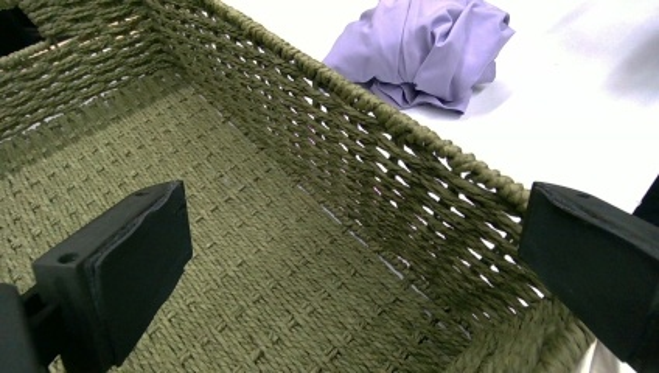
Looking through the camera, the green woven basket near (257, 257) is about two hundred twenty-eight millimetres away.
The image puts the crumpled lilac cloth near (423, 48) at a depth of two hundred sixty-eight millimetres.
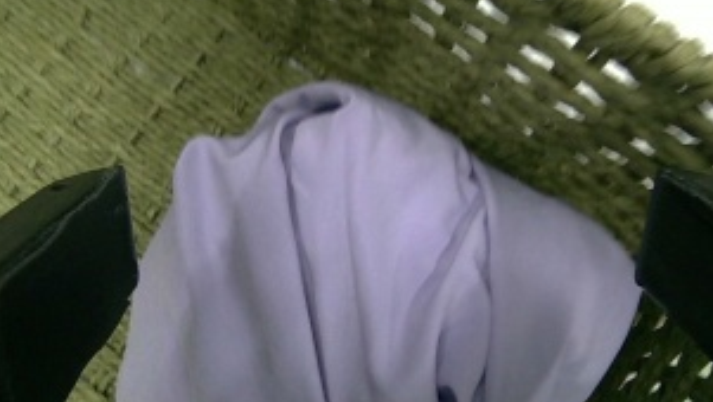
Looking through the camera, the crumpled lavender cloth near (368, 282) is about one hundred thirteen millimetres away.
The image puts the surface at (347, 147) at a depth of one hundred twenty millimetres.
